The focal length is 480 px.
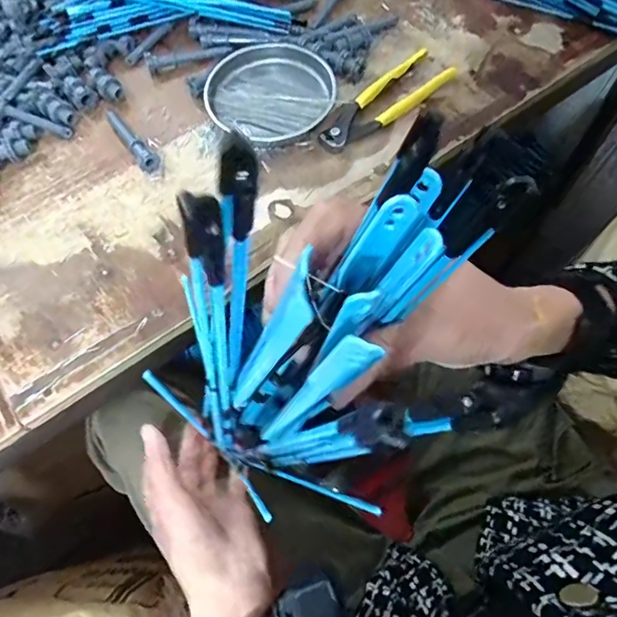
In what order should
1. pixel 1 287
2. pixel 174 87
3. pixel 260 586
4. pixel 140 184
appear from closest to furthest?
pixel 260 586
pixel 1 287
pixel 140 184
pixel 174 87

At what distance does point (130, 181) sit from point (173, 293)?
136 millimetres

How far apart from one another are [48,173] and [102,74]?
124 mm

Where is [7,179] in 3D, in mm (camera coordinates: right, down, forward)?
(-302, -129, 486)

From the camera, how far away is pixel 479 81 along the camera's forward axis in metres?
0.522

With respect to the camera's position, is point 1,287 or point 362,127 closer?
point 1,287

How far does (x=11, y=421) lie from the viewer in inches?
14.99

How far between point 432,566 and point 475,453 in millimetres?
130

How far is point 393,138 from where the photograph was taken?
1.622 ft

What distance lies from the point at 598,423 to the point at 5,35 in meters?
0.786

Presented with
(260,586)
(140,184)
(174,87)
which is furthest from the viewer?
(174,87)

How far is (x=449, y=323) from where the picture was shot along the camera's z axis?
20.5 cm

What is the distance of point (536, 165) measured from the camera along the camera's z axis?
3.120ft

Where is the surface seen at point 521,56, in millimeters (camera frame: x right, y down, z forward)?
(238, -281, 541)

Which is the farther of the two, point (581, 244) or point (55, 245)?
point (581, 244)

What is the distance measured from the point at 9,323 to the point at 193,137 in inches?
9.81

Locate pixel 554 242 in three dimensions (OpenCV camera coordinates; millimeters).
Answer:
(556, -148, 1096)

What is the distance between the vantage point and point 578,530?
0.252m

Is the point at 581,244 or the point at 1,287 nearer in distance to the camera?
the point at 1,287

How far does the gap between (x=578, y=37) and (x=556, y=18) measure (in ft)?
0.110

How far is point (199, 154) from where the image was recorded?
494 millimetres

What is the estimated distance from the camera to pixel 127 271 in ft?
1.436

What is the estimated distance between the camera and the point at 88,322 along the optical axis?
41.7 centimetres
